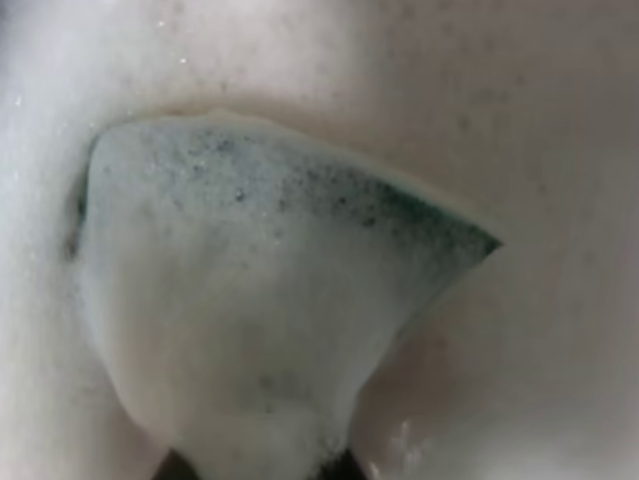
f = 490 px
the surface at (547, 76) depth value (m): 0.087
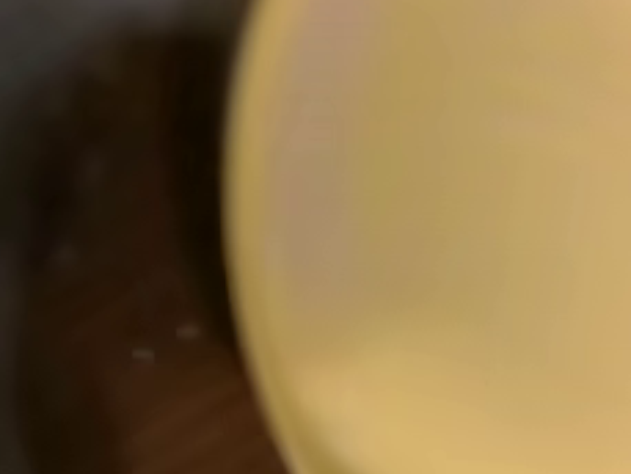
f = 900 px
the surface at (354, 414) depth value (m): 0.164
